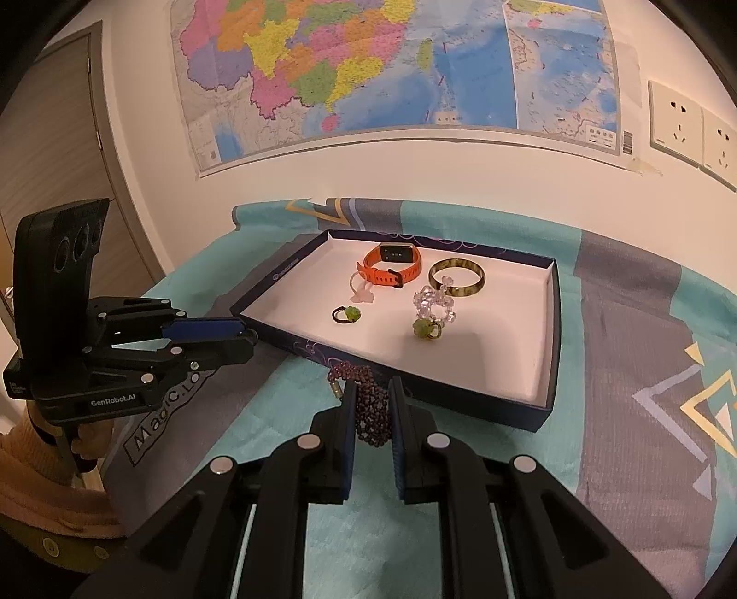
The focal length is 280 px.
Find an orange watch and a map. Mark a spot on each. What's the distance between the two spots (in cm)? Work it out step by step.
Orange watch: pixel (385, 252), depth ≈ 33.4 cm
Map: pixel (236, 94), depth ≈ 39.1 cm
Difference in the image plane ≈ 47.7 cm
Depth difference = 39.1 − 33.4 = 5.7 cm
Distance = √(difference in the image plane² + depth difference²) = √(47.7² + 5.7²) = 48.0 cm
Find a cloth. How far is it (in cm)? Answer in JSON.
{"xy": [594, 446], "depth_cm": 13.5}
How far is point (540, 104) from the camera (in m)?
0.21
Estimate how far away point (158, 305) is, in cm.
16.8
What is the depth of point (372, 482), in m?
0.16
